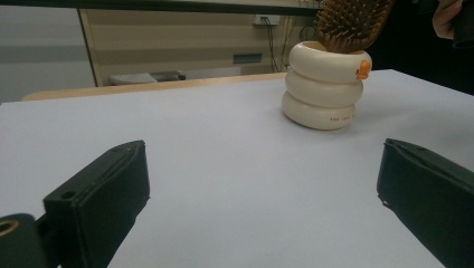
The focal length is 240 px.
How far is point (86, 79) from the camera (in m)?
1.228
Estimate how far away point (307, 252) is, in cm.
16.8
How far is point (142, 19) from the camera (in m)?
1.228
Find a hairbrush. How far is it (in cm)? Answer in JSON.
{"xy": [351, 19], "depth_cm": 29.6}
